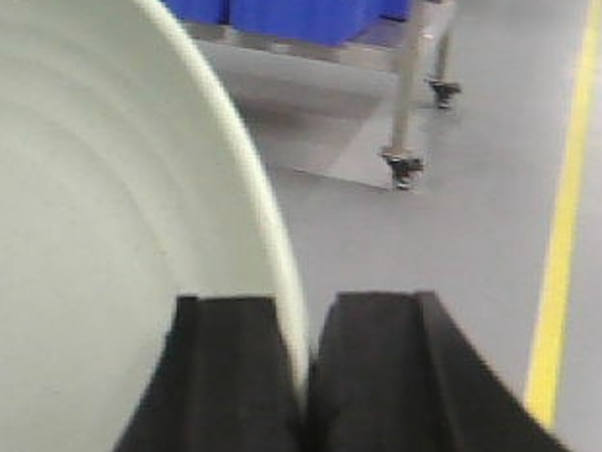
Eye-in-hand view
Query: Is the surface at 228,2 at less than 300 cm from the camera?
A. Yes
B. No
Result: A.
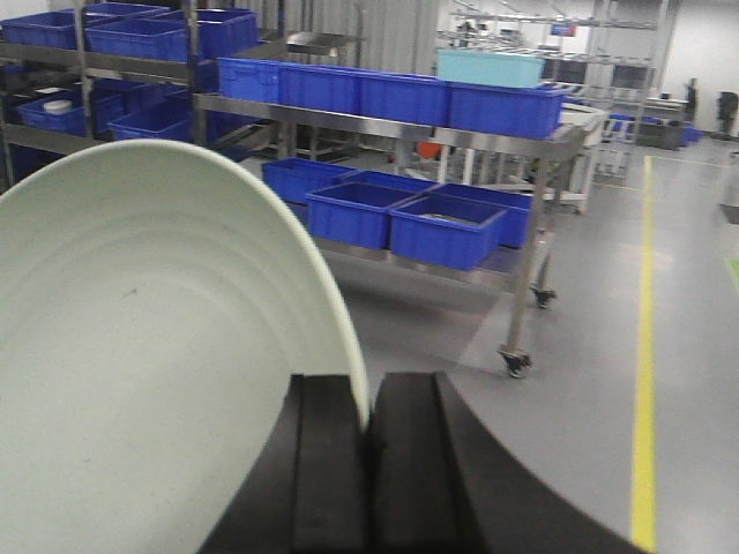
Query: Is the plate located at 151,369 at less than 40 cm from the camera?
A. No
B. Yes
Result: B.
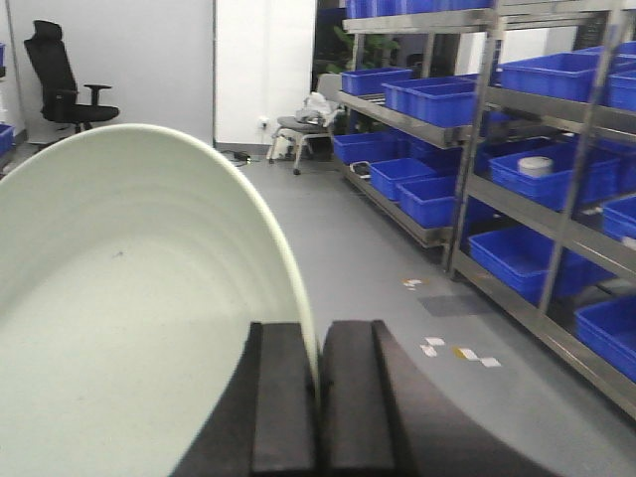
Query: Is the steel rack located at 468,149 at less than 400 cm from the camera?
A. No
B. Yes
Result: B.
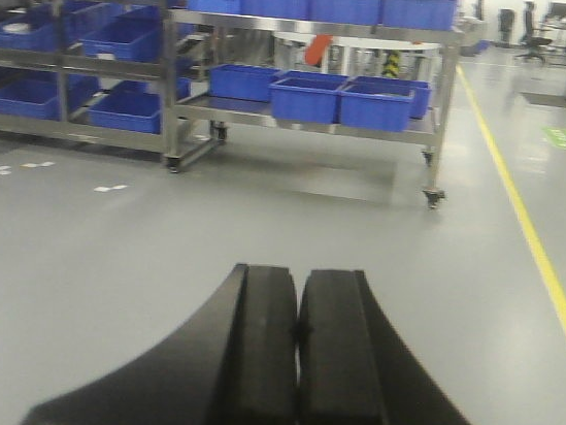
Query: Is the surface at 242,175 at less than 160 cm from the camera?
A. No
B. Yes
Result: A.
